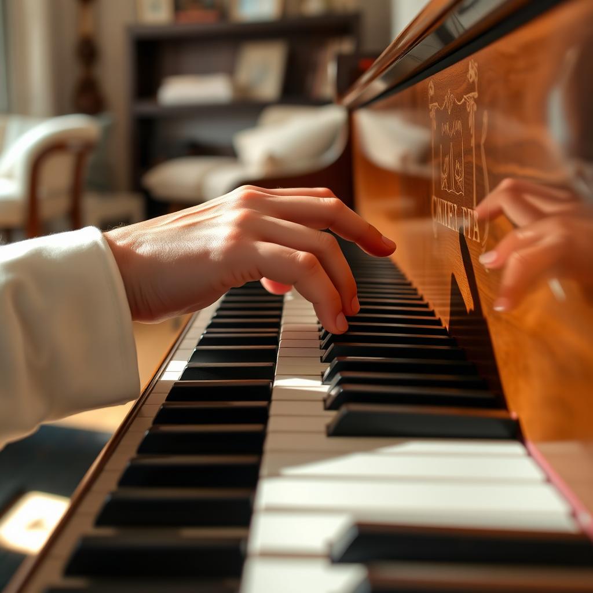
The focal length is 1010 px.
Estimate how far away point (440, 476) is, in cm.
47.7
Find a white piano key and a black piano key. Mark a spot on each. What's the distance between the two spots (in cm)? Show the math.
White piano key: at (335, 524), depth ≈ 46.1 cm
Black piano key: at (421, 421), depth ≈ 49.7 cm
Gap across the image ≈ 6.1 cm
Depth gap = 49.7 - 46.1 = 3.6 cm
Straight-line distance = √(gap across the image² + depth gap²) = √(6.1² + 3.6²) = 7.1 cm
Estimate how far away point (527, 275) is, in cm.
48.9
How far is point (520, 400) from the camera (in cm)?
49.5
